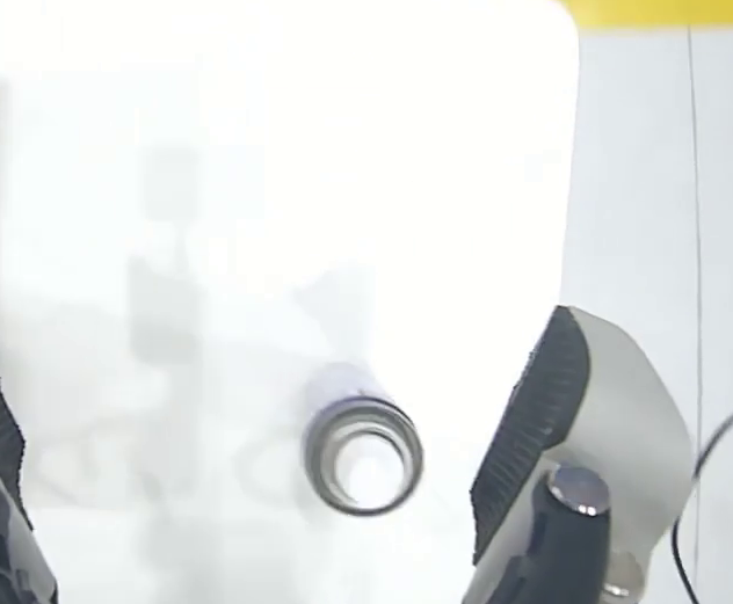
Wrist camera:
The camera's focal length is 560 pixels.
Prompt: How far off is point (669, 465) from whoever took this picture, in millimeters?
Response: 84 mm

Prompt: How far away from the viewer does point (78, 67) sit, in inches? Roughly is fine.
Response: 10 in

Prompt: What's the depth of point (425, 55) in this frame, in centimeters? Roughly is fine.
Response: 28 cm

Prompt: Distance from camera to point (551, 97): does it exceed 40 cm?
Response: No

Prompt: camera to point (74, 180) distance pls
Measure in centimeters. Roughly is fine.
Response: 26 cm

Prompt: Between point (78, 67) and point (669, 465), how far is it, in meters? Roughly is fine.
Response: 0.29 m

